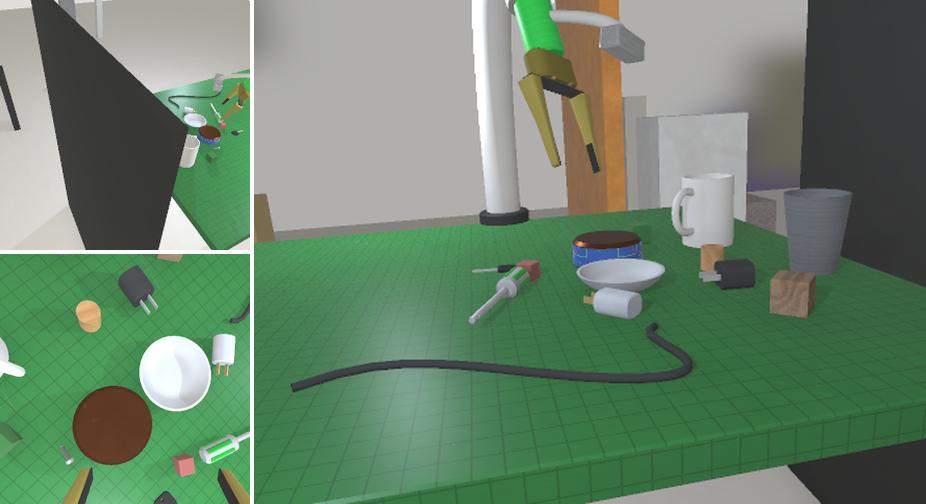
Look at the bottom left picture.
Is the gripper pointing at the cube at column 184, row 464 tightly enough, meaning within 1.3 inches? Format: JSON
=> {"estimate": false}
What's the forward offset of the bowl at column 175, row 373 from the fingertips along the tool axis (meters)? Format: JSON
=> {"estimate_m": 0.147}
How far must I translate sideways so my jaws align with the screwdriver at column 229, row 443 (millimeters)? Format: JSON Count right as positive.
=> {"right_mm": 102}
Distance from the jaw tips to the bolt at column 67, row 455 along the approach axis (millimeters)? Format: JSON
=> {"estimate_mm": 84}
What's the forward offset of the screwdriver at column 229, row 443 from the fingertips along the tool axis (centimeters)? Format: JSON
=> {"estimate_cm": 10.8}
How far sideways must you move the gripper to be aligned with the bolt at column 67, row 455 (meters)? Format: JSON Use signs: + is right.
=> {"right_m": -0.095}
